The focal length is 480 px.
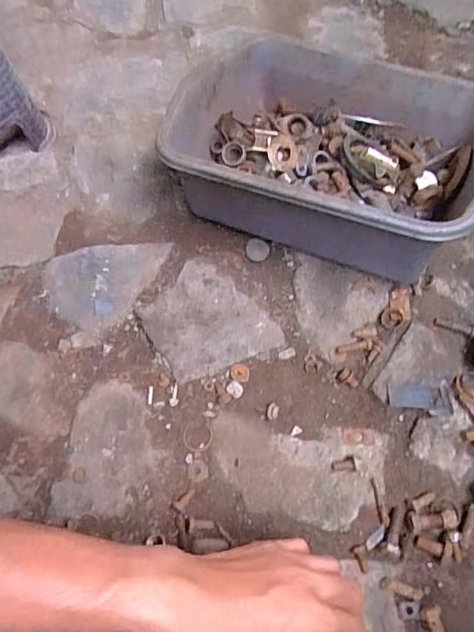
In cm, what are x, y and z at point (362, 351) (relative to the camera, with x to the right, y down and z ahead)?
(13.0, 3.6, 49.7)

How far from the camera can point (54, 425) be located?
0.481 meters

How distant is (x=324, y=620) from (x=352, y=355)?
250 millimetres

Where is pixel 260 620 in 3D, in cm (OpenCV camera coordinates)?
(1.5, 18.3, 30.1)

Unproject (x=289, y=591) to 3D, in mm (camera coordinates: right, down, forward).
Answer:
(34, 173, 314)

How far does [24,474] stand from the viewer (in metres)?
0.460

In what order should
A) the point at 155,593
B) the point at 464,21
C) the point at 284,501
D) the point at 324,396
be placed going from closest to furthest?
the point at 155,593 < the point at 284,501 < the point at 324,396 < the point at 464,21

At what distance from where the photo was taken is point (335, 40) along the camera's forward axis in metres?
0.747

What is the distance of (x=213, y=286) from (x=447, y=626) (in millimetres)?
368

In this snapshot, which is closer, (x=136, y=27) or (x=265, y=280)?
(x=265, y=280)

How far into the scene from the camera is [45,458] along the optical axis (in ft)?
1.528

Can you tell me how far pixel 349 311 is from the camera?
20.42 inches

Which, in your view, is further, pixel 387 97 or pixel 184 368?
pixel 387 97

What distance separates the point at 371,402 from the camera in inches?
18.72

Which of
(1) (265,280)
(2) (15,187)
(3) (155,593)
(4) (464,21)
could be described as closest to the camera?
(3) (155,593)

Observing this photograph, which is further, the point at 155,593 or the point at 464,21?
the point at 464,21

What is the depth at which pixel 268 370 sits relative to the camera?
1.628 feet

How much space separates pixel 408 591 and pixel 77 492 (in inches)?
11.61

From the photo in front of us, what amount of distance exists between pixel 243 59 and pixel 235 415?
1.352 feet

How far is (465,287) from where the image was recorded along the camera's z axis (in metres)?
0.532

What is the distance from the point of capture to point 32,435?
47.8cm

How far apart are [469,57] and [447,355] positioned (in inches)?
19.97

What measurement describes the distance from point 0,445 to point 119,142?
394 millimetres
